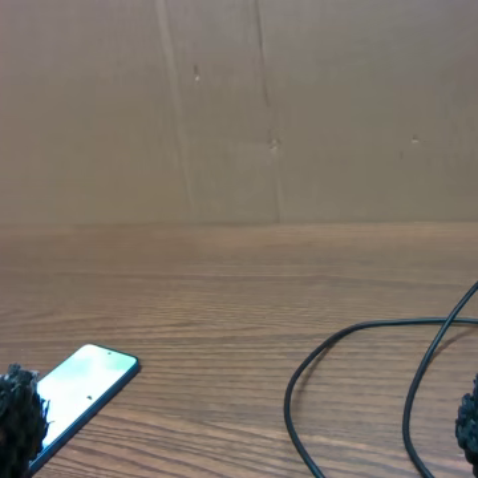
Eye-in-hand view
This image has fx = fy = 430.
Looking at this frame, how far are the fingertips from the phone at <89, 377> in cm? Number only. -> 33.6
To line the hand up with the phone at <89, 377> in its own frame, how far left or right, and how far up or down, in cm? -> left 15.4 and down 20.1
